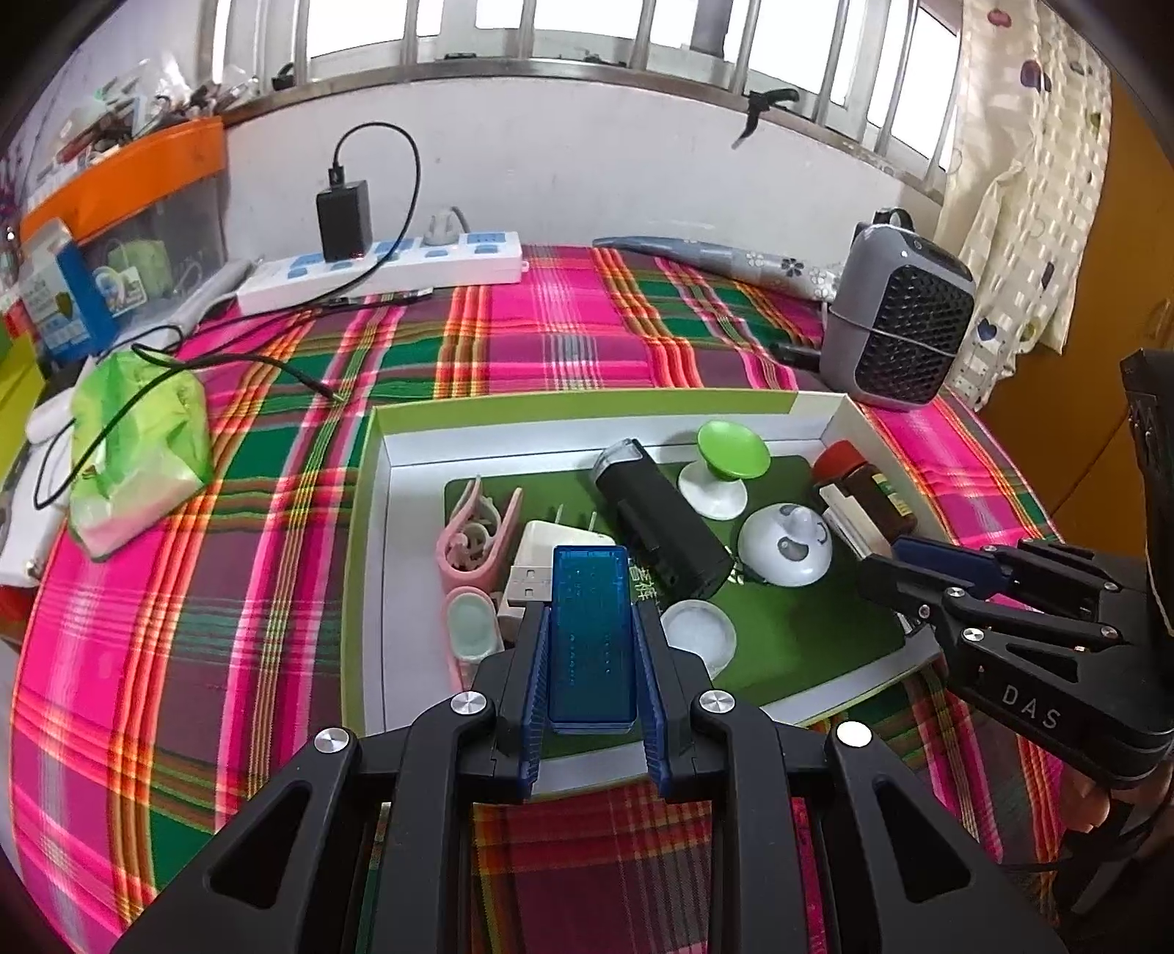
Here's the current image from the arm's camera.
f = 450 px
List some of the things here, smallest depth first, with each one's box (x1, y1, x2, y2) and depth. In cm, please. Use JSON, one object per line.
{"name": "white green box", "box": [341, 389, 949, 794], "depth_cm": 13.4}
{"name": "white round cap", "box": [661, 600, 737, 679], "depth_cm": 13.7}
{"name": "white power adapter", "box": [498, 520, 614, 645], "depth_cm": 14.2}
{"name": "pink plastic clip", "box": [435, 477, 522, 594], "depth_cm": 15.0}
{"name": "white panda figurine", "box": [737, 503, 833, 587], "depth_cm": 16.3}
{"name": "brown glass bottle", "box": [812, 440, 917, 543], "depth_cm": 19.0}
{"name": "gray portable heater", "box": [772, 223, 975, 409], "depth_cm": 22.1}
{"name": "white power strip", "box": [237, 232, 525, 315], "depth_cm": 31.2}

